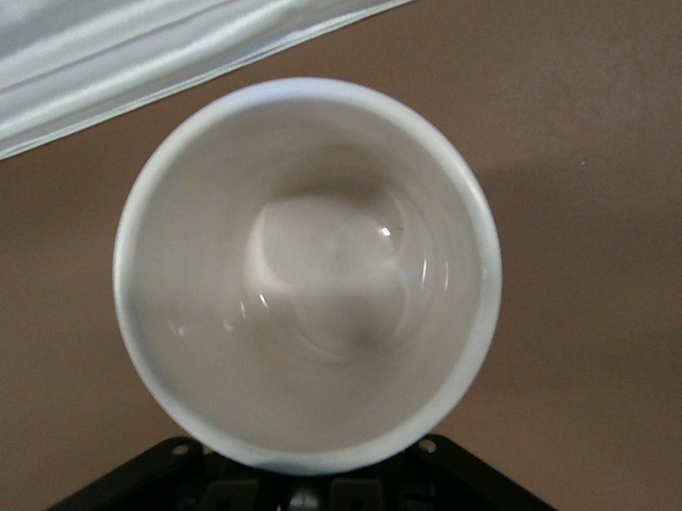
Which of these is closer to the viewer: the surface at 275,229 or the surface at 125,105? surface at 275,229
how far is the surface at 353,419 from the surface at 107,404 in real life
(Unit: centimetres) 23.5
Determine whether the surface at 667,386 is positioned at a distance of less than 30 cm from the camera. yes
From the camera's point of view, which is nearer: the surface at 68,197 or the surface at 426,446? surface at 426,446
